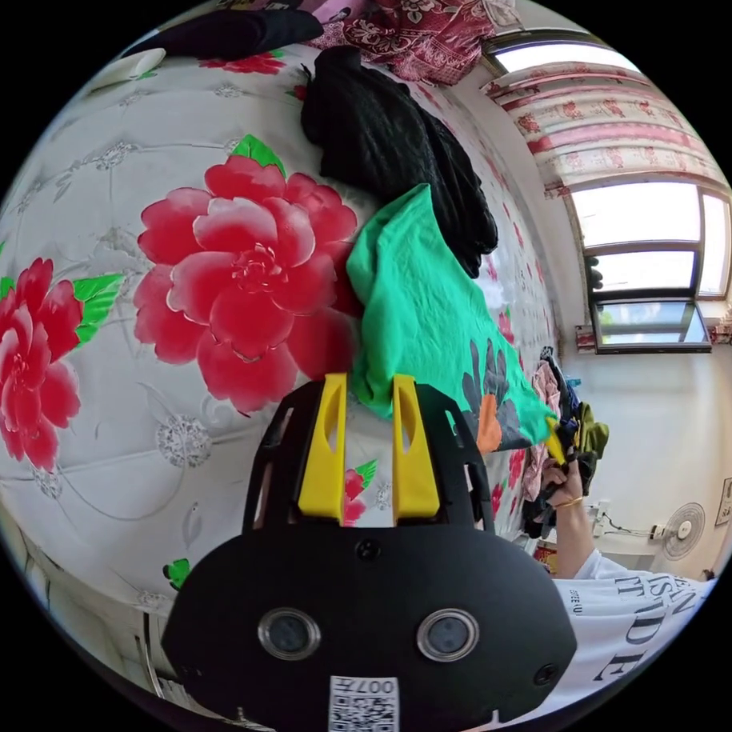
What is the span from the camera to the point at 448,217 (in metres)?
0.240

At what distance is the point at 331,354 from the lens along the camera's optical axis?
0.166 metres

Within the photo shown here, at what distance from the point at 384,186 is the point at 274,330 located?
0.180 m

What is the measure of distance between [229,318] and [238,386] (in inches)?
1.65

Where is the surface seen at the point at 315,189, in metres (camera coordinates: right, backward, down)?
(-0.045, -0.160, -0.154)

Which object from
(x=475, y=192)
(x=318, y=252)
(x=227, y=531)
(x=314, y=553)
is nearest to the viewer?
(x=314, y=553)

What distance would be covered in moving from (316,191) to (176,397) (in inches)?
7.44

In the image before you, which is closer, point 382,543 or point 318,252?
point 382,543

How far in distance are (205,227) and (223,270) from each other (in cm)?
3.4

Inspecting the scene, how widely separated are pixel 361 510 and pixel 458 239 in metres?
0.341

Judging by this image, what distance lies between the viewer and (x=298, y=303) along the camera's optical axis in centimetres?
15.2

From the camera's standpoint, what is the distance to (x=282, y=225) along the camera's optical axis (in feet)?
0.471

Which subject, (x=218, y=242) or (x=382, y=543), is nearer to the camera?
(x=382, y=543)

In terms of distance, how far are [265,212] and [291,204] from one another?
0.97 inches

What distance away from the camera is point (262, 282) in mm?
136

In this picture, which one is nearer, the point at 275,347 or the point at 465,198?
the point at 275,347

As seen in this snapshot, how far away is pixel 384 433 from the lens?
0.643ft

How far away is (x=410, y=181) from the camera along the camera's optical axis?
0.192m

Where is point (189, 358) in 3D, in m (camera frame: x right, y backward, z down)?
(-0.100, -0.105, -0.006)

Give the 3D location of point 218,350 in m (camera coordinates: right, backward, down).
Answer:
(-0.088, -0.118, -0.010)

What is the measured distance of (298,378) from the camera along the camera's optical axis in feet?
0.492

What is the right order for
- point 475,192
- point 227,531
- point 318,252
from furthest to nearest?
point 475,192 → point 318,252 → point 227,531

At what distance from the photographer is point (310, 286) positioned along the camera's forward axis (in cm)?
15.7
